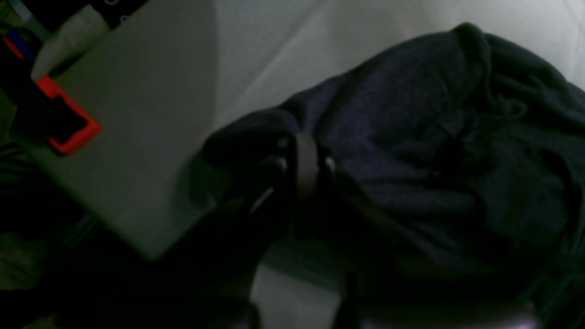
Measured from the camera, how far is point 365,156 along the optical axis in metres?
0.20

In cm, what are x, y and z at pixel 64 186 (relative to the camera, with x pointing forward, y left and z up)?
(16.9, 16.1, -1.3)

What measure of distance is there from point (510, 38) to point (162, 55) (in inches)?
12.88

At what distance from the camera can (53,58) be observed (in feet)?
0.60

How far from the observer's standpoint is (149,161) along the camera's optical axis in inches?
7.10

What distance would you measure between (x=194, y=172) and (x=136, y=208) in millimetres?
45

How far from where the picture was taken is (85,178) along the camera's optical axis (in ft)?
0.56

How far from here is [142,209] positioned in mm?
174

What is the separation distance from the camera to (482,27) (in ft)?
0.80

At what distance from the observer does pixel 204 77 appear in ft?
0.65

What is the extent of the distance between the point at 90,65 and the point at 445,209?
0.963ft

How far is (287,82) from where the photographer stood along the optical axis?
206 mm

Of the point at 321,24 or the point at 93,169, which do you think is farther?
the point at 321,24

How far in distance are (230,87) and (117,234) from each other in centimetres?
13.3

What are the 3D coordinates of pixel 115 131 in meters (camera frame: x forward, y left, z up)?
(0.181, 0.133, 0.026)

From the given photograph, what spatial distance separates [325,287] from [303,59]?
0.598 ft

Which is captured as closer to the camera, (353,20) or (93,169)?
(93,169)

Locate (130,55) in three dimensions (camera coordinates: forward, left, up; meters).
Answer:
(0.192, 0.130, 0.088)

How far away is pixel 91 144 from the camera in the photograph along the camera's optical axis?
177mm

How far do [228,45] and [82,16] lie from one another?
0.11 m
